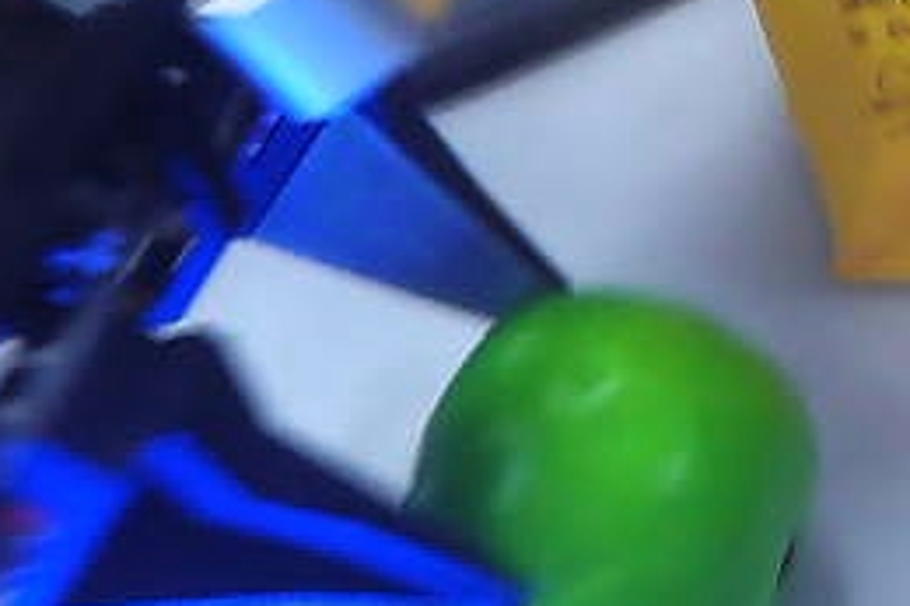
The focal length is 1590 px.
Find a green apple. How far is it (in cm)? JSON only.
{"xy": [617, 446], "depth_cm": 27.8}
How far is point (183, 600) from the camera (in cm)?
25.9
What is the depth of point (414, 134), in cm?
31.4
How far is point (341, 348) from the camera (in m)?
0.432
